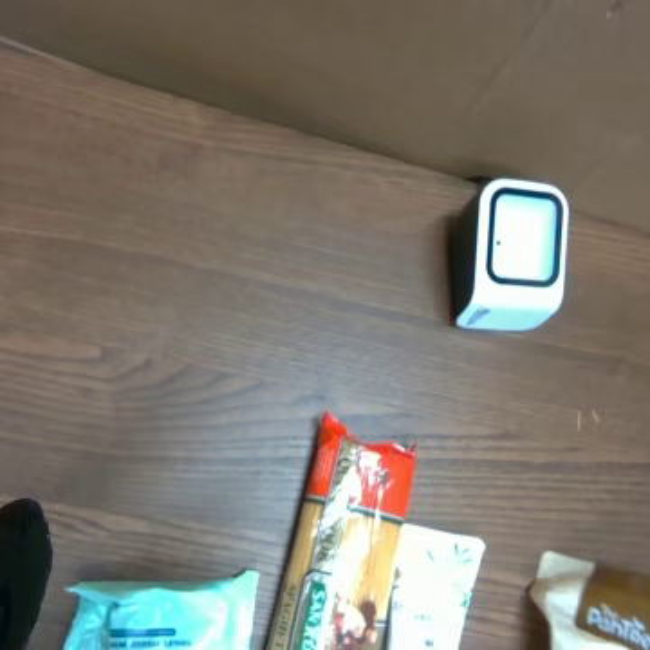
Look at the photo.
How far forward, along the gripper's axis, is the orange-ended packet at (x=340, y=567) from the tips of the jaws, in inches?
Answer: About 9.7 inches along the axis.
